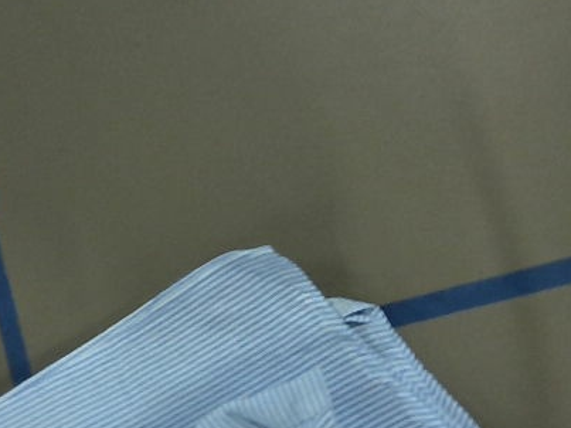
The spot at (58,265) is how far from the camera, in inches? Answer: 11.0 inches.
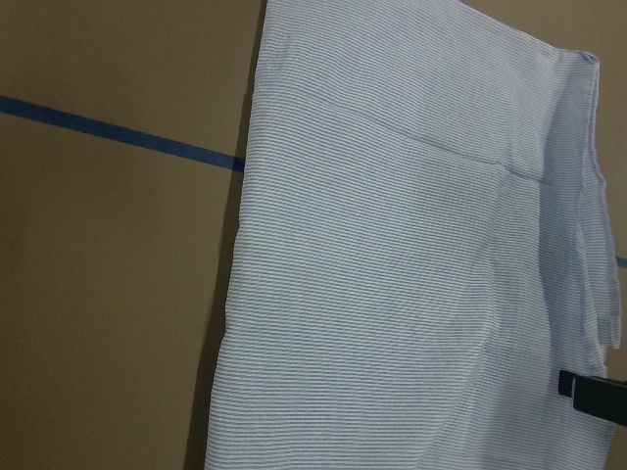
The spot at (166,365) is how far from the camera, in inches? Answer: 11.6 inches.
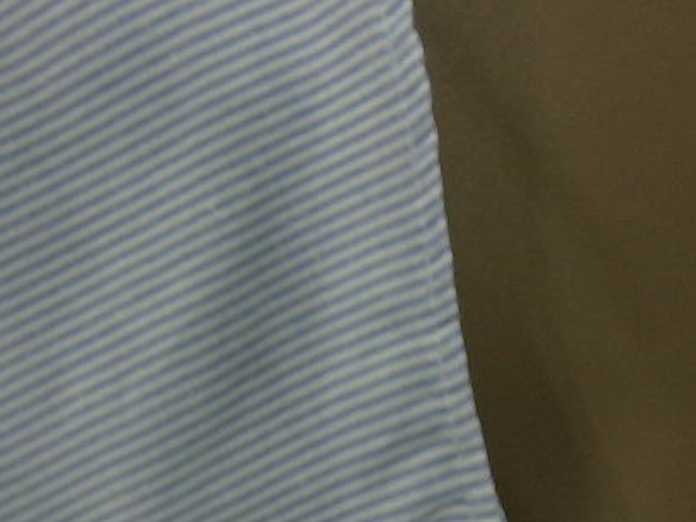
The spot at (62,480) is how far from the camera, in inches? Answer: 5.3 inches.
